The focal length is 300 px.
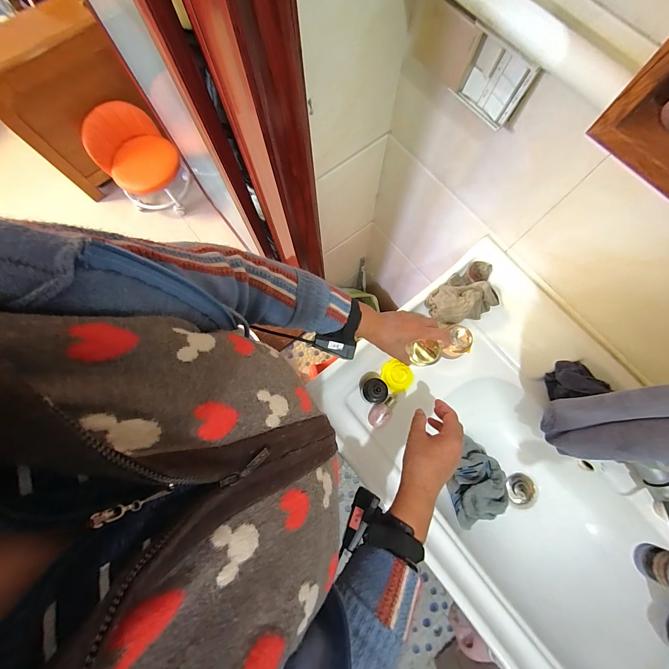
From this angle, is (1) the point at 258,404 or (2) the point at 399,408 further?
(2) the point at 399,408

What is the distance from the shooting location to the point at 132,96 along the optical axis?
127.7 centimetres

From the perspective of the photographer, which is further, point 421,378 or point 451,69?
point 421,378

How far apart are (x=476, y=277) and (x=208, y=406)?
572 mm

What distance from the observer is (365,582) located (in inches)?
12.43

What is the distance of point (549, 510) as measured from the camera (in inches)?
26.32

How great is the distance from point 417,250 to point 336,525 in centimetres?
71.9

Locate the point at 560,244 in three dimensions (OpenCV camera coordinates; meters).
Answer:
(0.363, -0.144, 0.481)

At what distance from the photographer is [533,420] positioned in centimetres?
63.8

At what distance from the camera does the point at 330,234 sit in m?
0.83

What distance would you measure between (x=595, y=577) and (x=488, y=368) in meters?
0.45

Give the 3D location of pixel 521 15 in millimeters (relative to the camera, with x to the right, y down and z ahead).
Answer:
(197, -337, 316)

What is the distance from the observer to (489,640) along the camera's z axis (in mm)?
477

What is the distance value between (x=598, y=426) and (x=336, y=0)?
25.51 inches

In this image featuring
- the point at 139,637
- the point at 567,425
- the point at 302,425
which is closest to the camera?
the point at 139,637

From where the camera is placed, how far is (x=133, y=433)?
15.2 centimetres

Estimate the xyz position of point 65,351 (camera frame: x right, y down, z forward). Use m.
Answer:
(-0.130, 0.008, 0.144)

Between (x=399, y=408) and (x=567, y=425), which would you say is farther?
(x=399, y=408)

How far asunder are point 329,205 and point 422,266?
320mm

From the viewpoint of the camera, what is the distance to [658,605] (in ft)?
1.72

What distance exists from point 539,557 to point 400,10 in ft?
3.34

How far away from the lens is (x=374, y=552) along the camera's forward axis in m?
0.33

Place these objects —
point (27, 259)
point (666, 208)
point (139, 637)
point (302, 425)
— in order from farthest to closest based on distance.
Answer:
point (666, 208) → point (302, 425) → point (27, 259) → point (139, 637)
